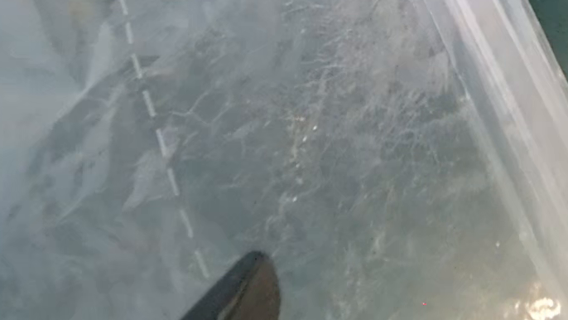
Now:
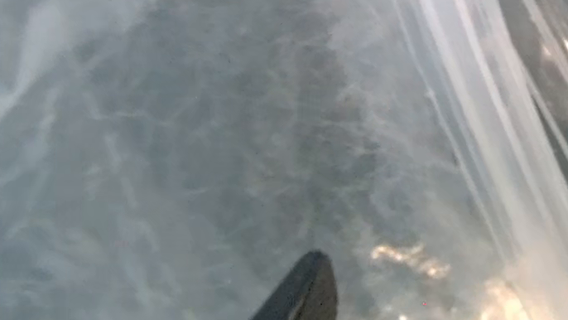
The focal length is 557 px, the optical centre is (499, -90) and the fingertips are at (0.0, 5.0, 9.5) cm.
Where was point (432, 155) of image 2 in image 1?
[436, 168]
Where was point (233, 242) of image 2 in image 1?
[258, 234]
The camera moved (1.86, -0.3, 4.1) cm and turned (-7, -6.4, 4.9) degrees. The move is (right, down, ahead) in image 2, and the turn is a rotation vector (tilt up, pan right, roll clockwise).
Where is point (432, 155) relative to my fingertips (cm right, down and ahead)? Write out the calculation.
Match in image 1: (436, 168)
Lens distortion: small
Corrected for the turn = (436, 168) rotated by (7, 6.4, -4.9) degrees = (518, 90)
Parallax in x = 518 - 432 = 86 px
Pixels from centre = 518 - 499 = 19 px
Depth = (focal length · move right - pixels from centre · move ahead) / parallax = (557 · 1.86 - 19 · 4.1) / 86 = (1036.02 - 77.9) / 86 = 958.12 / 86 = 11.1 cm
Right of the camera ≈ -1.3 cm
Down from the camera ≈ 4.6 cm
From the fingertips = (right, down, depth) - fingertips = (-1.3, 4.6, 11.1) - (0.0, 5.0, 9.5) = (-1.3, -0.4, 1.6) cm
Would closing now pinch that exact spot? no
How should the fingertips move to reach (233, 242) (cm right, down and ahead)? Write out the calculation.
Match in image 1: (258, 234)
Lens distortion: small
Corrected for the turn = (258, 234) rotated by (7, 6.4, -4.9) degrees = (363, 153)
Parallax in x = 363 - 233 = 130 px
Pixels from centre = 363 - 499 = -136 px
Depth = (focal length · move right - pixels from centre · move ahead) / parallax = (557 · 1.86 - (-136) · 4.1) / 130 = (1036.02 - (-557.6)) / 130 = 1593.62 / 130 = 12.3 cm
Right of the camera ≈ -5.9 cm
Down from the camera ≈ 6.9 cm
From the fingertips = (right, down, depth) - fingertips = (-5.9, 6.9, 12.3) - (0.0, 5.0, 9.5) = (-5.9, 1.9, 2.8) cm
Would closing now pinch that exact spot? no
